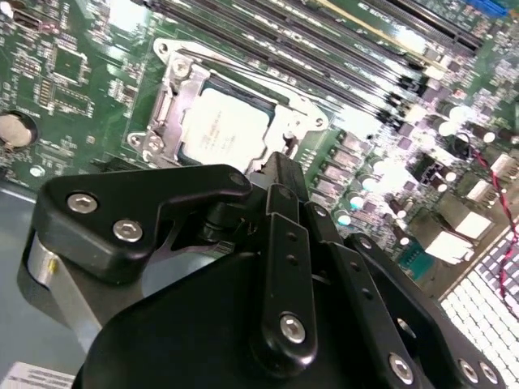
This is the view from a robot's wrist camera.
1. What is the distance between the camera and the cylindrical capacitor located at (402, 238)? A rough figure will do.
Around 210 millimeters
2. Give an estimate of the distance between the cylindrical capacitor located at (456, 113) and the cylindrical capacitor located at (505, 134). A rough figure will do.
Around 36 millimeters
